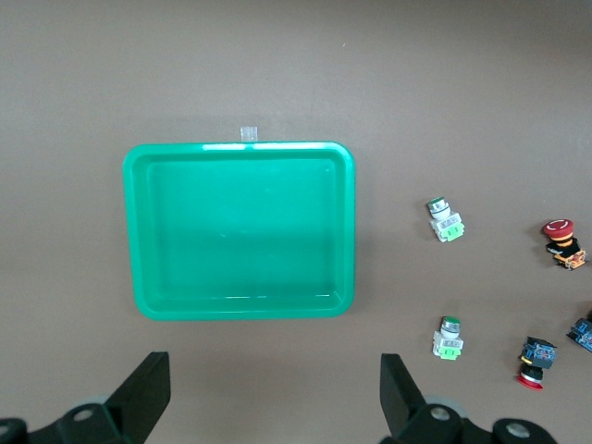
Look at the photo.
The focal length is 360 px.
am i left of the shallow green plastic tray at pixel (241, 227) no
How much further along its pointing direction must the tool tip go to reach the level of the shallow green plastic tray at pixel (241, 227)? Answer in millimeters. 395
